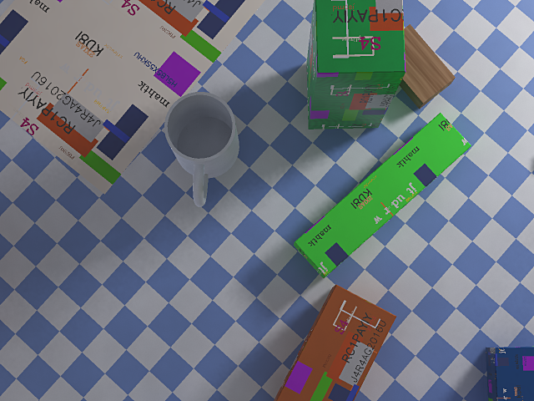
### Quick one: depth of point x=185, y=265?
a) 292.3 cm
b) 169.4 cm
c) 98.1 cm
c)

### How far away from the viewer does the mug located at x=202, y=138 sit?
a) 99.6 cm
b) 672.9 cm
c) 355.9 cm
d) 188.3 cm
a)

### What's the distance from my viewpoint to the block located at x=422, y=70?
a) 156.9 cm
b) 38.3 cm
c) 98.1 cm
d) 61.3 cm
c)

### Given the box located at x=354, y=62 and point x=136, y=98, return the one closer to the camera.
a) point x=136, y=98
b) the box located at x=354, y=62
b)

### Find the distance between point x=41, y=99 and the camera.
a) 68.3 cm
b) 46.4 cm
c) 100.7 cm
c)

### Taking depth into account, what's the distance between the box located at x=354, y=62 and the mug located at x=202, y=138?
a) 42.1 cm
b) 25.5 cm
b)

### What's the camera depth reading for point x=4, y=103?
a) 55.3 cm
b) 100.7 cm
b)

